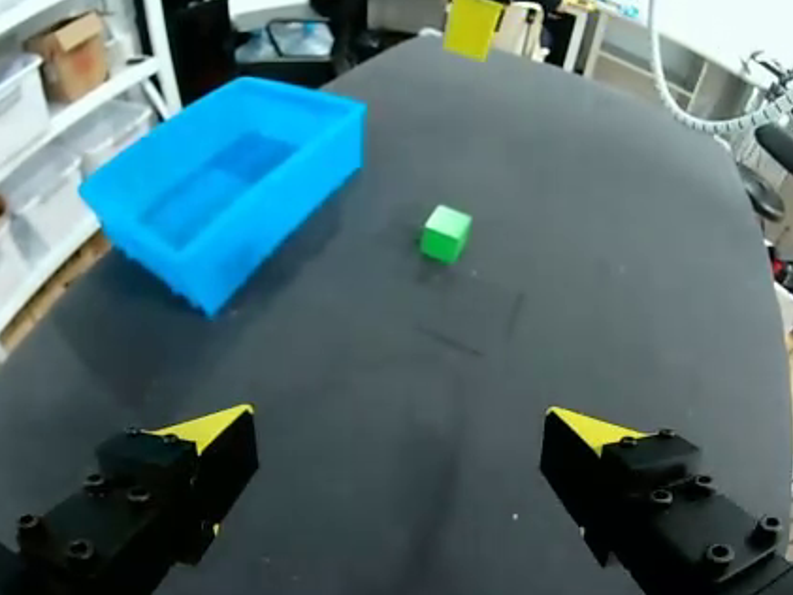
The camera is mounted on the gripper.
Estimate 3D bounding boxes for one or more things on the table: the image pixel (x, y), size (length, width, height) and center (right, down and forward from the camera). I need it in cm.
green cube: [445, 234], [3.4, 3.1, 2.9], [4.0, -4.8, 31.7] cm

